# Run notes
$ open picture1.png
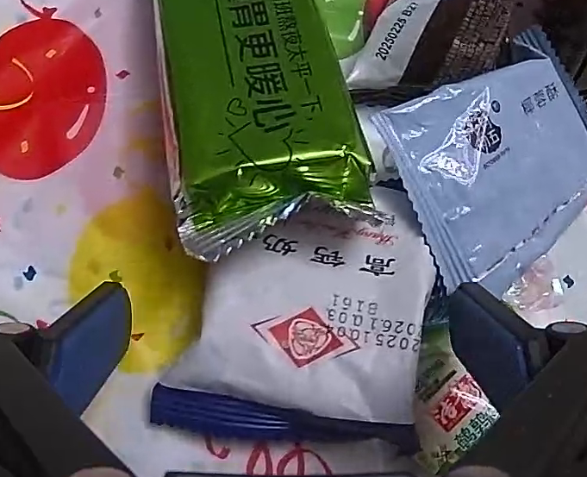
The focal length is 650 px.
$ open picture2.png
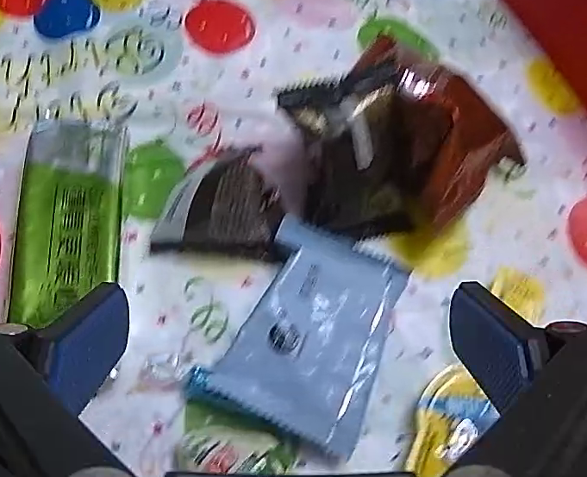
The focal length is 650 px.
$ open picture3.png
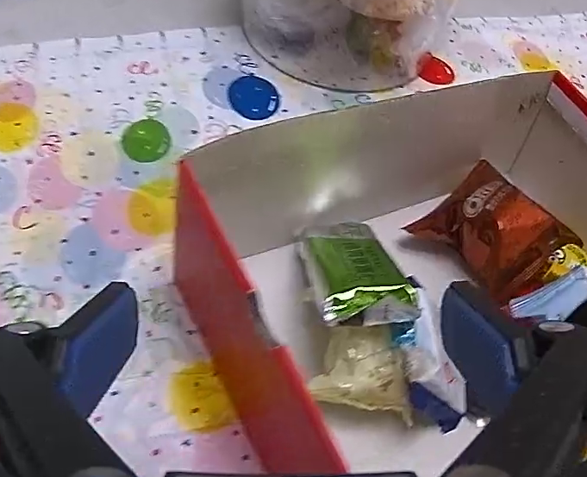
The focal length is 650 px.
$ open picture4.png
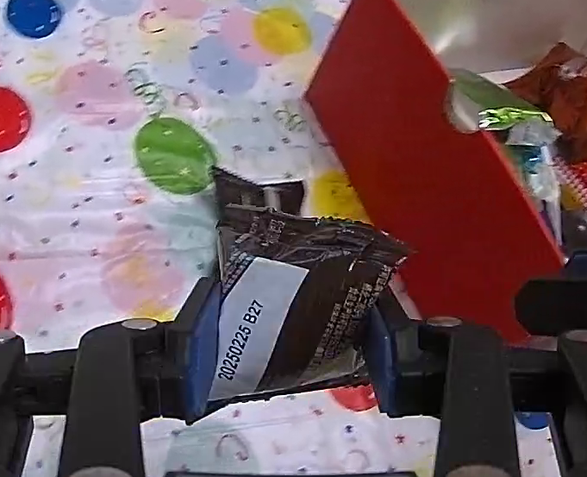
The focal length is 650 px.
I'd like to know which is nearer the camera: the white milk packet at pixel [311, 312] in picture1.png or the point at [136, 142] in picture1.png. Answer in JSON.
{"value": "white milk packet at pixel [311, 312] in picture1.png"}
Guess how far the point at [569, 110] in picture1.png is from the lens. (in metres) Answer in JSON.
{"value_m": 0.183}
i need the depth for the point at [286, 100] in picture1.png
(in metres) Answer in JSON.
{"value_m": 0.153}
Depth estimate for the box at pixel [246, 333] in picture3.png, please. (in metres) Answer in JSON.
{"value_m": 0.293}
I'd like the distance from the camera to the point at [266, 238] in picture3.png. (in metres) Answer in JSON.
{"value_m": 0.407}
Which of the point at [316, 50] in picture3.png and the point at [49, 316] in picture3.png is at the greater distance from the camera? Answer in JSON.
{"value": "point at [316, 50] in picture3.png"}
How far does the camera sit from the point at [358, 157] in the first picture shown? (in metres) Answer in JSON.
{"value_m": 0.147}
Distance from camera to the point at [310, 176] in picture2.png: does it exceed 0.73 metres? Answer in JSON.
{"value": false}
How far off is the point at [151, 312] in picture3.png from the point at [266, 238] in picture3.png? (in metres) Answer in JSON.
{"value_m": 0.085}
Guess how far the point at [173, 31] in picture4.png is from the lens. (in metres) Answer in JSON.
{"value_m": 0.400}
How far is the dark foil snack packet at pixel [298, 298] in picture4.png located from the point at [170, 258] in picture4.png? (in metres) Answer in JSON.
{"value_m": 0.203}
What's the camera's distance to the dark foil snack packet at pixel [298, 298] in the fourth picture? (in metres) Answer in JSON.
{"value_m": 0.129}
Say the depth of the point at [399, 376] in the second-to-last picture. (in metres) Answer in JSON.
{"value_m": 0.336}
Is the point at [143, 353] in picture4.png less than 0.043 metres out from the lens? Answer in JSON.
{"value": false}
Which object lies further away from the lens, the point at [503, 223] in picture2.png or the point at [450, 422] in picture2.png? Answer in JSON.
{"value": "point at [503, 223] in picture2.png"}
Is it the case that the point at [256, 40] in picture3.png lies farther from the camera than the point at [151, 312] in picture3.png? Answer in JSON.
{"value": true}
